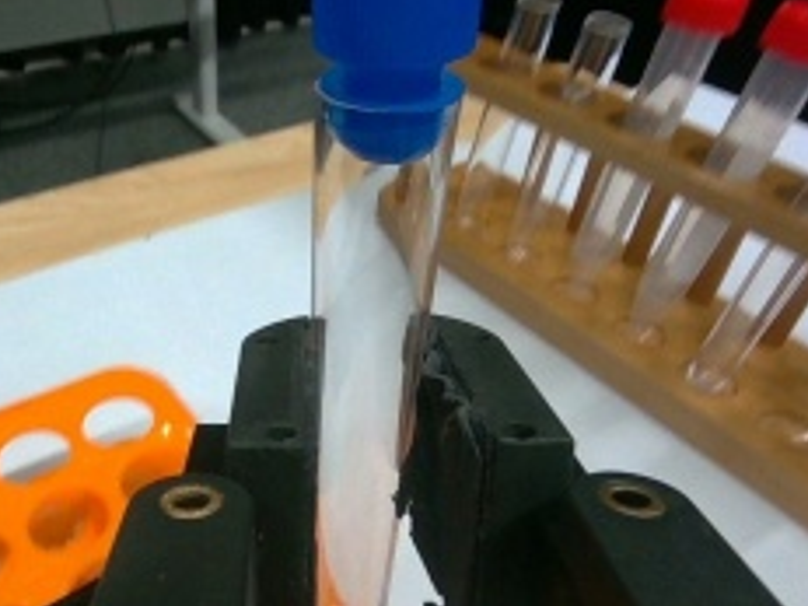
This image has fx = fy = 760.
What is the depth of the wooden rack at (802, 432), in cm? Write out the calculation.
Real size ≈ 8.8 cm
Edges: (663, 419), (771, 168)
Size in pixels = √((771 − 663)² + (419 − 168)²) = 273 px
Distance from the camera = focal length × real size ÷ size in pixels = 760 × 8.8 ÷ 273 = 24.5 cm
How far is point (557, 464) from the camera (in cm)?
7.5
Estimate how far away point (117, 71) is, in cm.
207.3
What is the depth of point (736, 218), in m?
0.223
